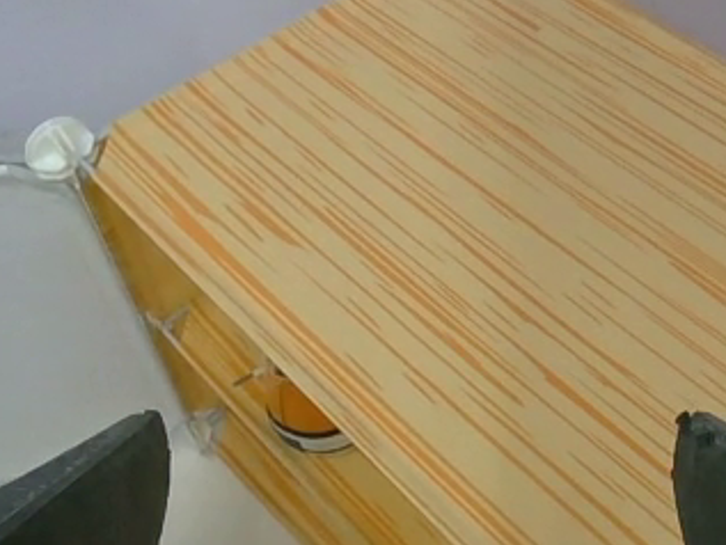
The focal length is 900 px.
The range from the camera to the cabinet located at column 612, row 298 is 38.9cm.
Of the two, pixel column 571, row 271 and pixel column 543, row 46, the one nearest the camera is pixel column 571, row 271.
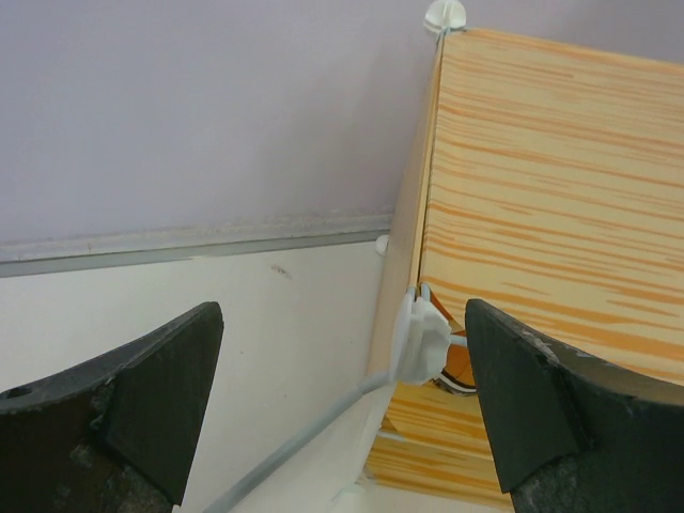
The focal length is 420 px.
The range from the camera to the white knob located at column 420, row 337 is 15.6cm.
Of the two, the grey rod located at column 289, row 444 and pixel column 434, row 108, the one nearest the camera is pixel column 434, row 108.
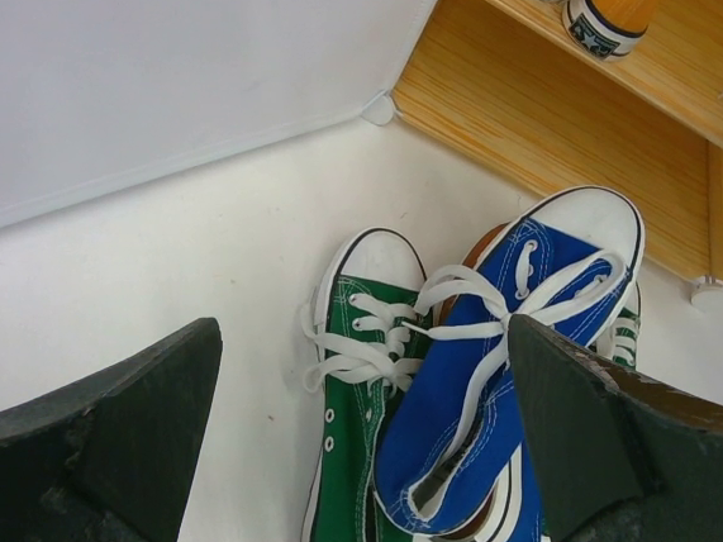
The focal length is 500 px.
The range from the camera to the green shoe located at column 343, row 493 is 28.0cm.
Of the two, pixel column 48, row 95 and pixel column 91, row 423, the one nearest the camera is pixel column 91, row 423.
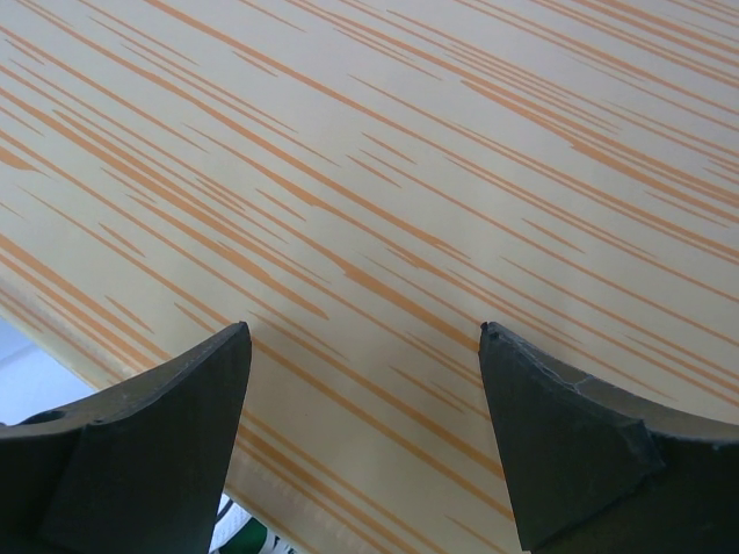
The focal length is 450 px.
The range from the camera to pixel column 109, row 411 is 7.8cm.
